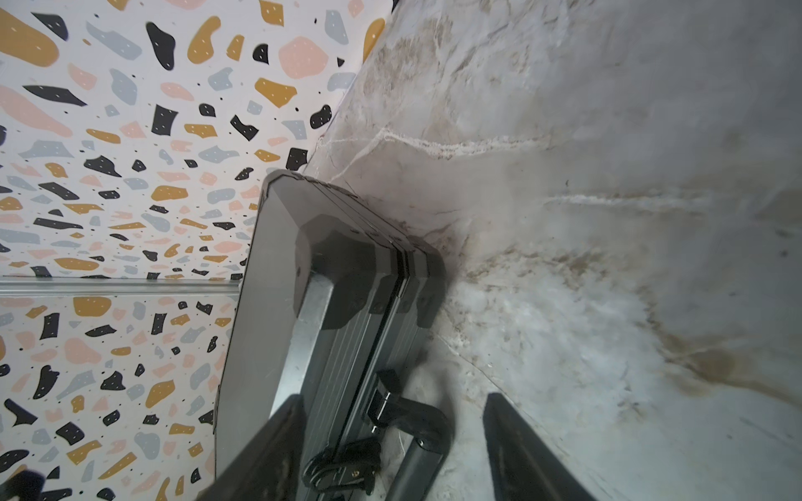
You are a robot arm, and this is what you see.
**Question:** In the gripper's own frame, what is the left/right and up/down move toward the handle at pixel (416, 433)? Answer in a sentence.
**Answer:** Move the gripper 1.4 centimeters to the right and 10.1 centimeters down.

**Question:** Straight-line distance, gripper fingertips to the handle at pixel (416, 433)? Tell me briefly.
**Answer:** About 11.6 centimeters from the handle at pixel (416, 433).

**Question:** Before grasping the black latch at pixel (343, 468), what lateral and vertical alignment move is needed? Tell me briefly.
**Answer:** About 3.8 centimeters to the left and 13.3 centimeters down.

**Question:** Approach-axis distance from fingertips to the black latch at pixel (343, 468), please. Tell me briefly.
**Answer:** About 5.2 centimeters, forward only.

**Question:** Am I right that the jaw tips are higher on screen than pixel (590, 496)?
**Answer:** Yes.

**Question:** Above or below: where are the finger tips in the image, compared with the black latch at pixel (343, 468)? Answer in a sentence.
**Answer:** The finger tips appear above the black latch at pixel (343, 468) in the image.

